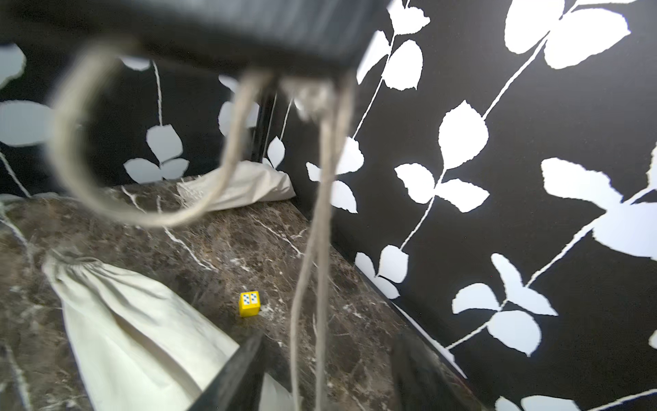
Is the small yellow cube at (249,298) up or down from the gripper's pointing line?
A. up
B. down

B

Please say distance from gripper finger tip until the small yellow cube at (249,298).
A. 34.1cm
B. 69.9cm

A

